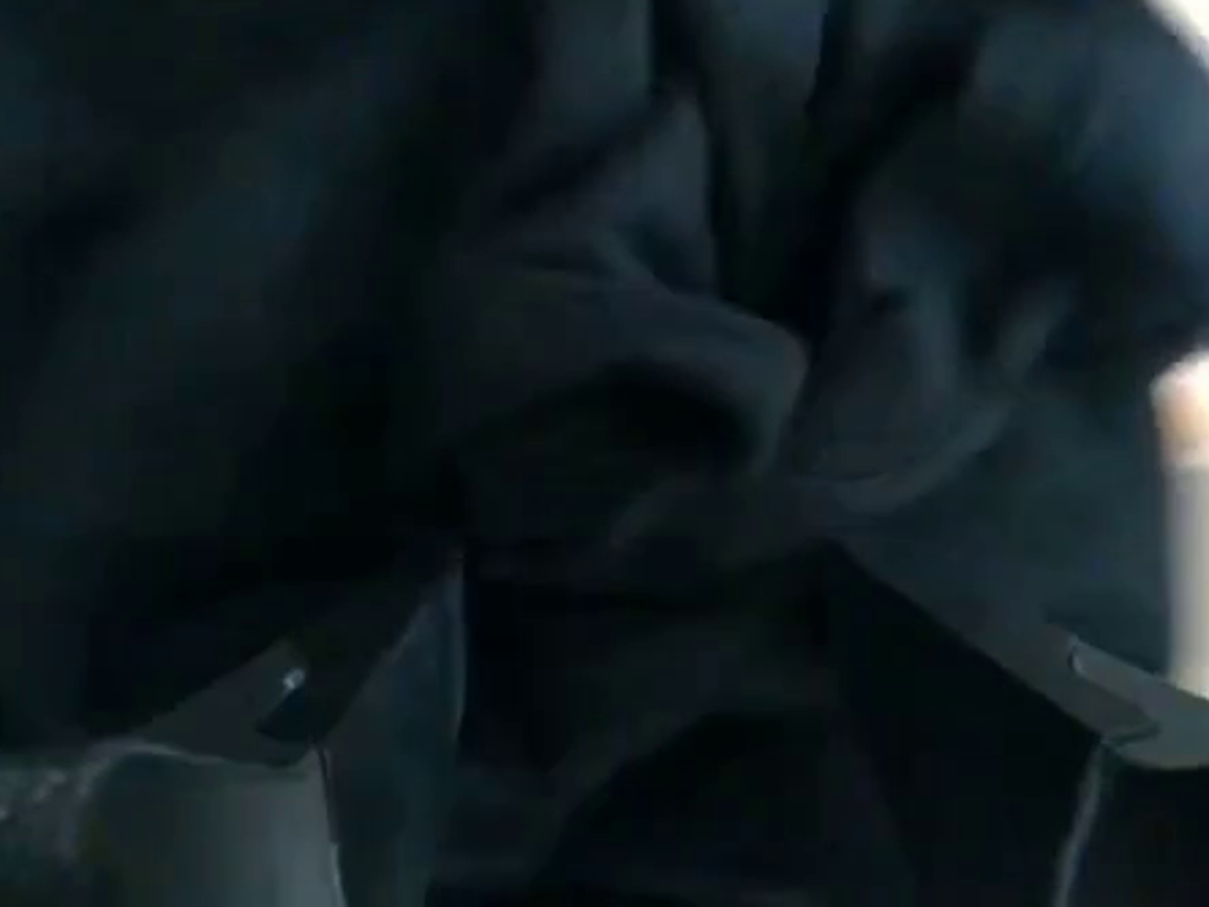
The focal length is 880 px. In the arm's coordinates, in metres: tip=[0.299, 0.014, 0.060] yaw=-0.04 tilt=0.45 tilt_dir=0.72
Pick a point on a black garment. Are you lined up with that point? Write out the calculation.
Black garment: at (649, 254)
Where the gripper would land: (668, 569)
Offset right in the image ≈ -0.002 m
Offset up in the image ≈ 0.039 m
Image right, in the arm's axes = (cos(yaw), sin(yaw)) = (cos(-0.04), sin(-0.04)) = (0.999, -0.040)
Image up, in the arm's axes = (-sin(yaw), cos(yaw)) = (0.040, 0.999)
Move = offset right * image right + offset up * image up = -0.002 * (0.999, -0.040) + 0.039 * (0.040, 0.999) = (0.000, 0.039) m
New position = tip + move = (0.299, 0.014) + (0.000, 0.039) = (0.299, 0.053) m
Length of the move = sqrt(0.000^2 + 0.039^2) = 0.039 m
Lined up (within 0.02 m)? 0.039 >= 0.02, so no
